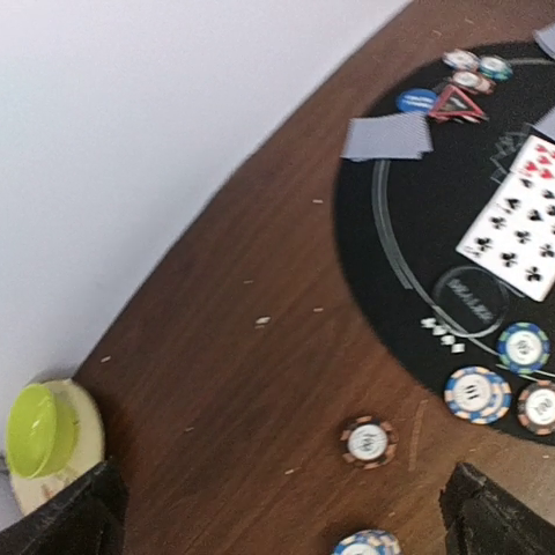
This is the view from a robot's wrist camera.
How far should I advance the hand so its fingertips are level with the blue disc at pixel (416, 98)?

About 39.6 centimetres

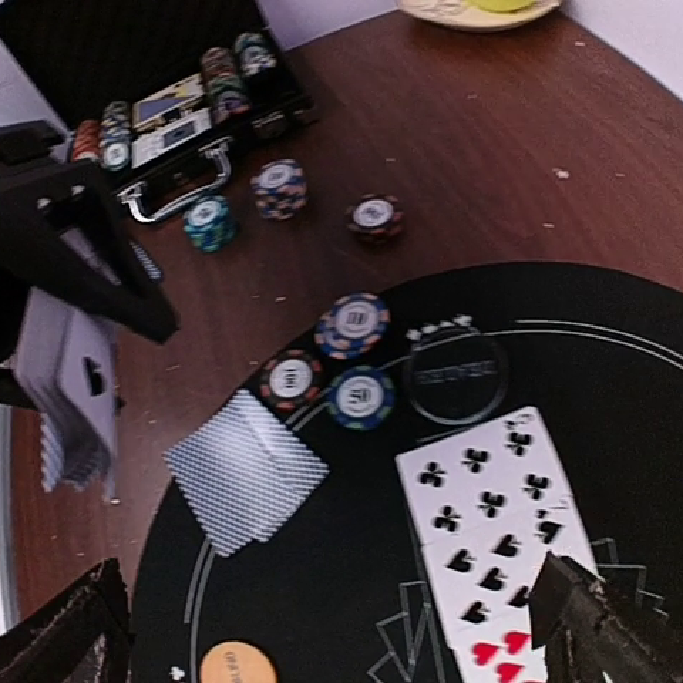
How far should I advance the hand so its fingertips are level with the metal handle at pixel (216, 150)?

About 39.6 centimetres

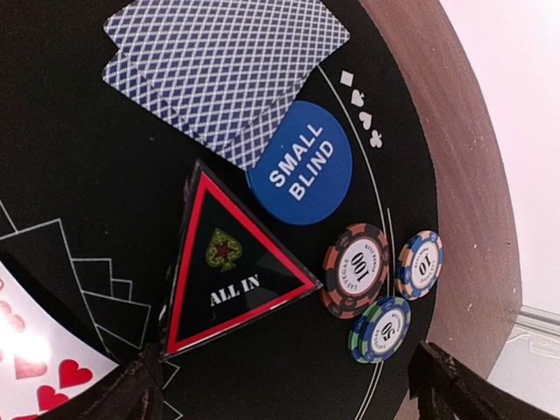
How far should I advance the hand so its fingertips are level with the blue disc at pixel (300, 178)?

About 4.6 centimetres

